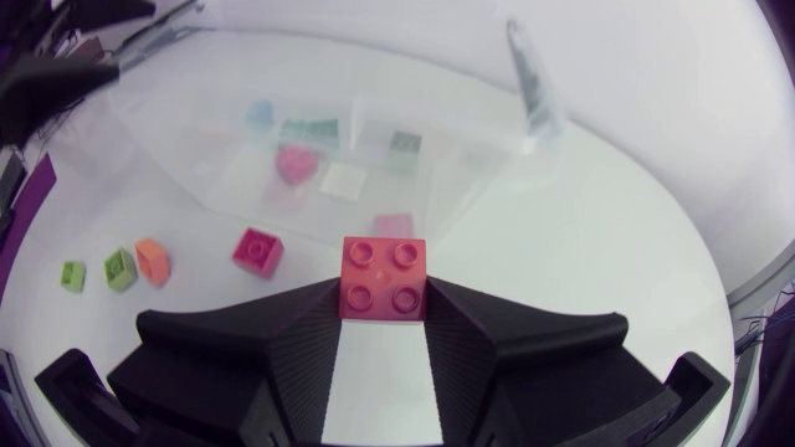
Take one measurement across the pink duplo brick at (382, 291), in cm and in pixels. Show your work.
True size ≈ 2.9 cm
Edge pixels: (381, 321), (385, 238)
Size in pixels = √((385 − 381)² + (321 − 238)²) = 83 px
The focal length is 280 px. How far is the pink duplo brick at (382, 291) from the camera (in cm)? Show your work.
Depth = focal length × true size / size in pixels = 280 × 2.9 / 83 = 9.8 cm
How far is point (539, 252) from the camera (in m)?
0.25
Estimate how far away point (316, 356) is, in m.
0.07
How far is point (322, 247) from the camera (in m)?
0.24
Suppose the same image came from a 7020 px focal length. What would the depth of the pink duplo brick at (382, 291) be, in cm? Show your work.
Depth = focal length × true size / size in pixels = 7020 × 2.9 / 83 = 245.3 cm
